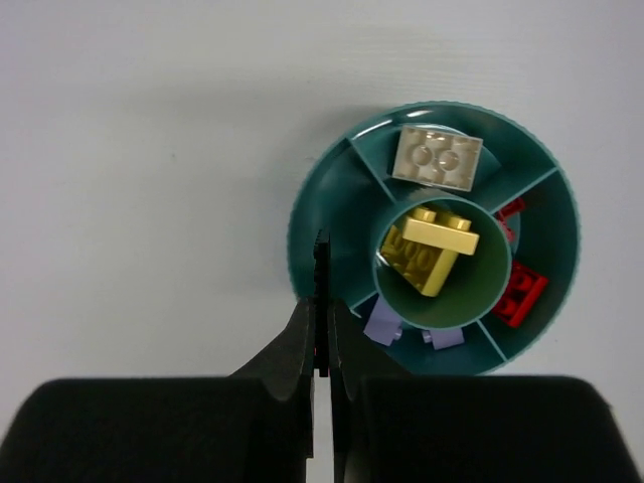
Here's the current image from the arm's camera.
Query: If the yellow lego at <424, 225> is dragged toward the red lego at <526, 284>, which side of the yellow lego at <424, 225> trails, left or right?
Result: left
Query: If the box drawn around the yellow lego at <424, 225> is expanded until it covers the red lego at <526, 284> too, which vertical edge of the box stays where it was, the left or right one?
Result: left
